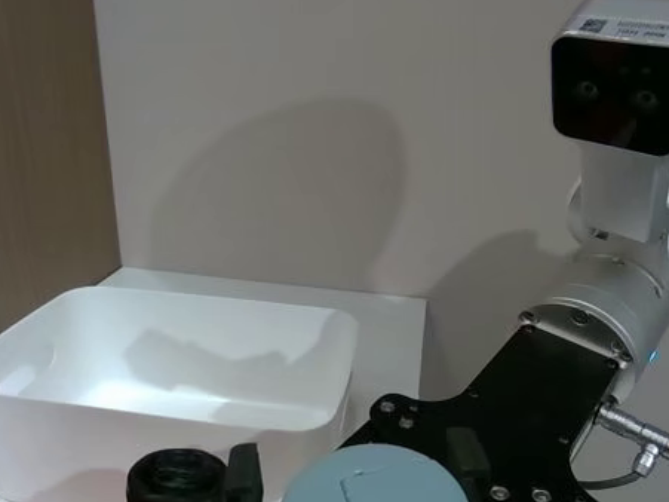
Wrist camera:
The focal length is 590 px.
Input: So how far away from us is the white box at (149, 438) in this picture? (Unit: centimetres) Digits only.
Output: 39.8
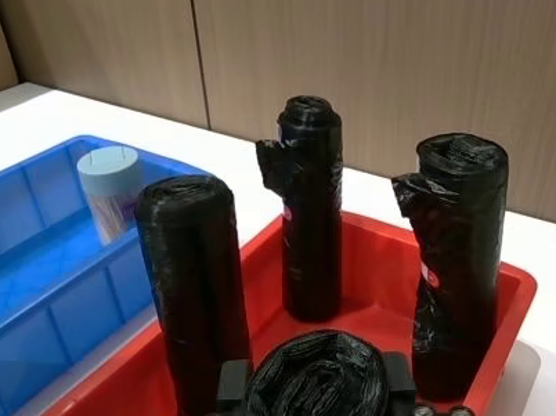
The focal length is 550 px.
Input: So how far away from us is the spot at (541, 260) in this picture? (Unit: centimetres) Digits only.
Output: 45.0
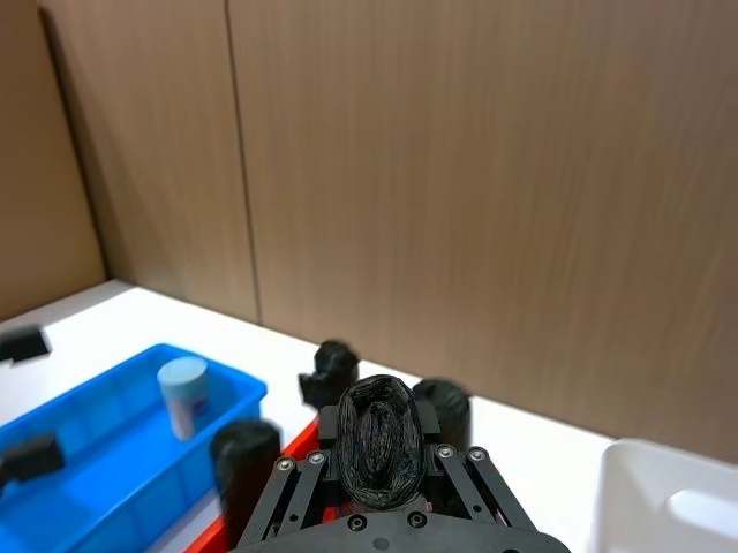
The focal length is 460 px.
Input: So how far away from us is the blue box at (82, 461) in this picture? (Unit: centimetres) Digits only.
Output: 46.8
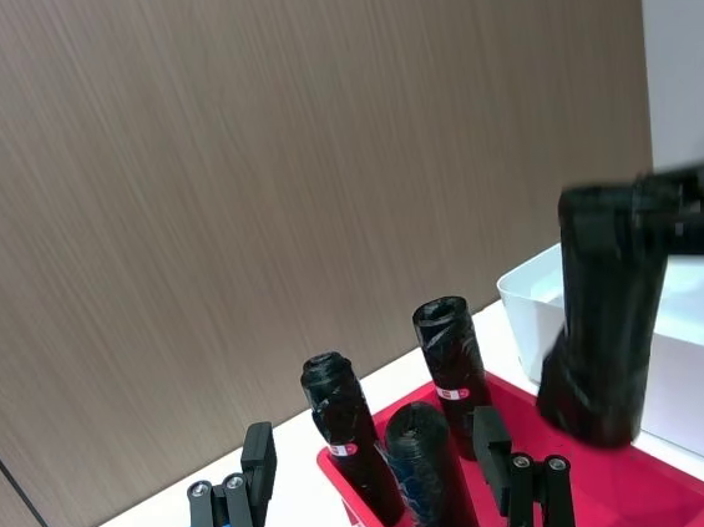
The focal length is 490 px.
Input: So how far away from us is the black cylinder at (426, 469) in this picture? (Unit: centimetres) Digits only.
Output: 26.0
